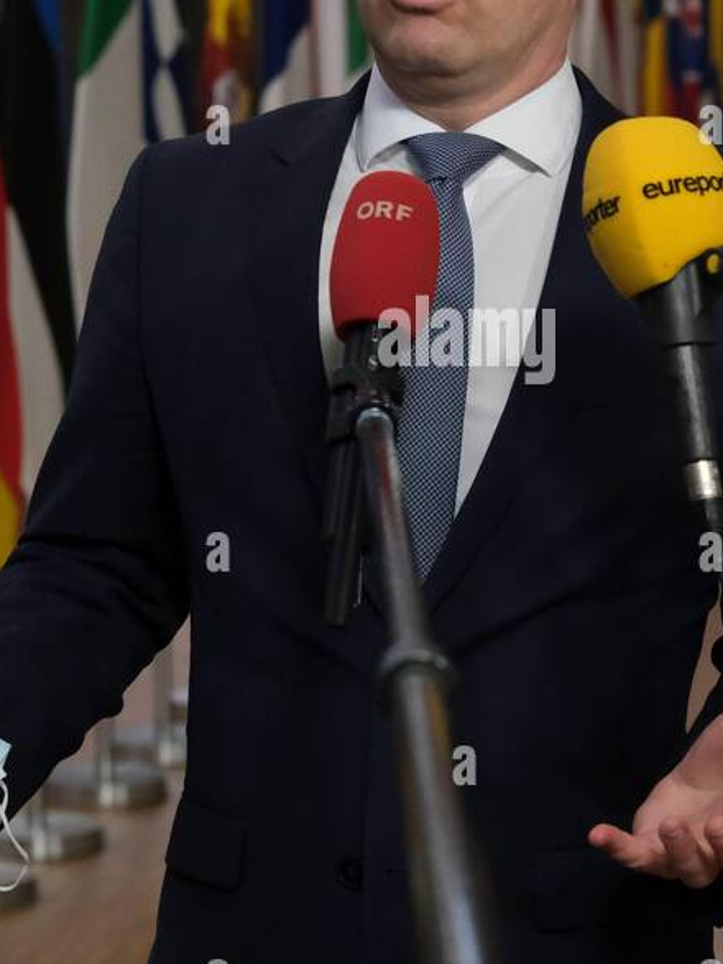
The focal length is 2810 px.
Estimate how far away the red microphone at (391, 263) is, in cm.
149.9
